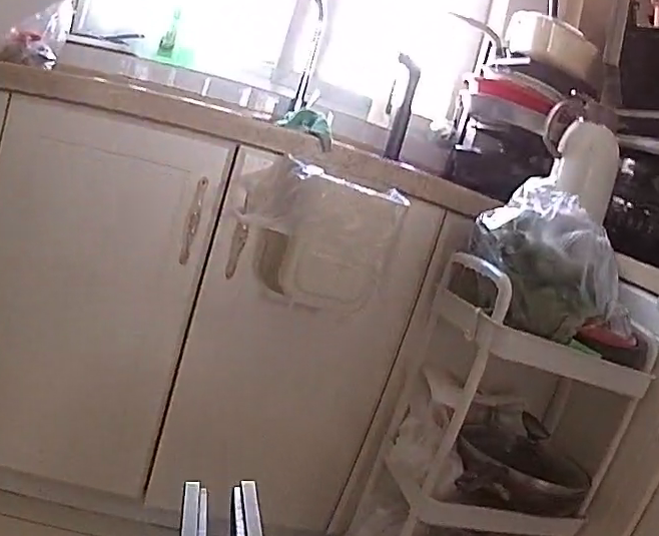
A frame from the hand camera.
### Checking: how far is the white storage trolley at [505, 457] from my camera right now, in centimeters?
Approx. 95.4 cm

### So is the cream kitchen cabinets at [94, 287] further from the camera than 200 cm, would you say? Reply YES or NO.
NO

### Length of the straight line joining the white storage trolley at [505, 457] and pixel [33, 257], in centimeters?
Approx. 83.8 cm

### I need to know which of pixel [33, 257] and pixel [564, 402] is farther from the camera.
Pixel [564, 402]

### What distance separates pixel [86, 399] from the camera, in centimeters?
Approx. 98.5 cm

